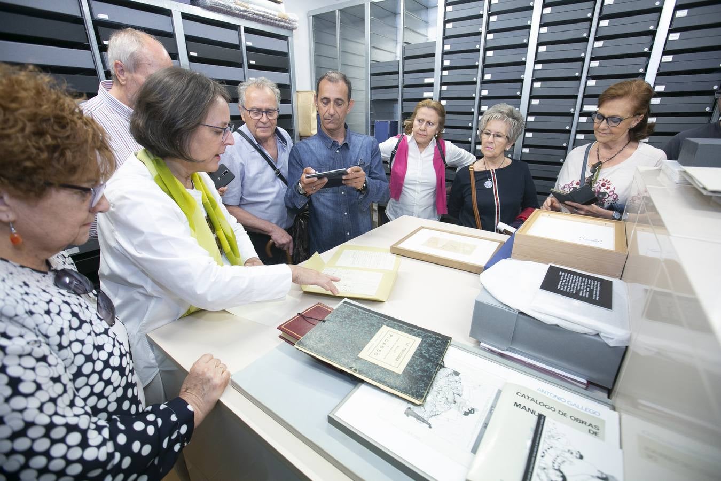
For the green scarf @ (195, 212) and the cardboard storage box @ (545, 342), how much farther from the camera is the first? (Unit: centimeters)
~25.1 centimetres

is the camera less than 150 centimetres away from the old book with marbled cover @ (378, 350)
yes

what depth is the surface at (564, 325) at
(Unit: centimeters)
~72.5 centimetres

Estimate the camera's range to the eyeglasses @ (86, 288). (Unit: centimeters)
~76.1 centimetres

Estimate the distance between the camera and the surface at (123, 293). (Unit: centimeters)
~96.2 centimetres

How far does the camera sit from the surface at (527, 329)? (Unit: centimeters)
~77.3 centimetres

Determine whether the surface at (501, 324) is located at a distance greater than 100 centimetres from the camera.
no

